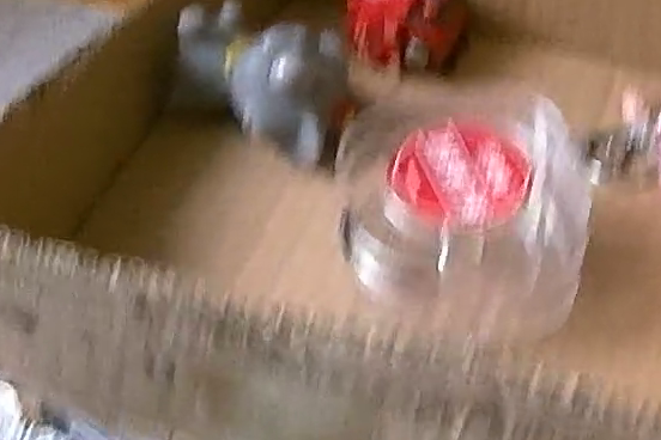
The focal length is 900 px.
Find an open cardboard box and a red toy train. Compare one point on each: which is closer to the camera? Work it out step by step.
Open cardboard box: at (387, 366), depth ≈ 20.1 cm
Red toy train: at (405, 13), depth ≈ 35.8 cm
Depths: 20.1 < 35.8
Closer: open cardboard box
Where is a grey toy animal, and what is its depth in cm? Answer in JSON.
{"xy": [279, 73], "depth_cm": 30.7}
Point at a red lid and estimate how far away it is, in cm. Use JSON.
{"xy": [465, 211], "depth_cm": 25.9}
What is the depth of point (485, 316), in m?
0.267
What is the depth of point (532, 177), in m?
0.265
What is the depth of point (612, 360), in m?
0.275
